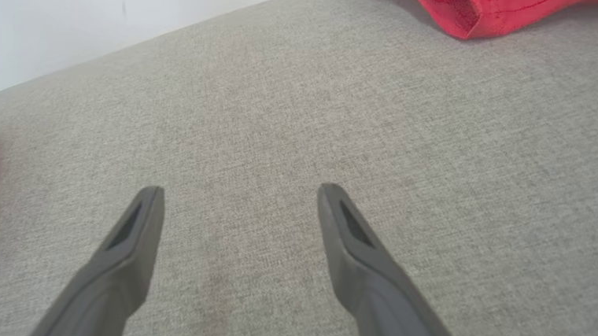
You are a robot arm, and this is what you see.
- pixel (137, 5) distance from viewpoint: 49.5 centimeters
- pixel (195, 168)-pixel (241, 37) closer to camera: pixel (195, 168)
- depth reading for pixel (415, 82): 20.4 centimeters
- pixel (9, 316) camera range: 14.2 centimeters
